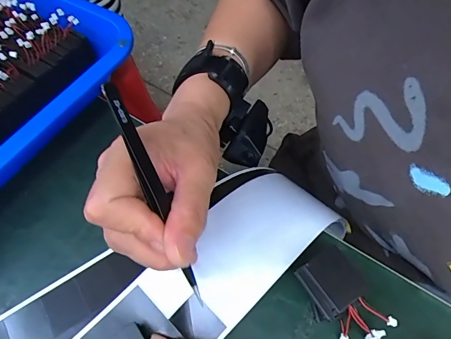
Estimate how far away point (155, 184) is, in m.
0.20
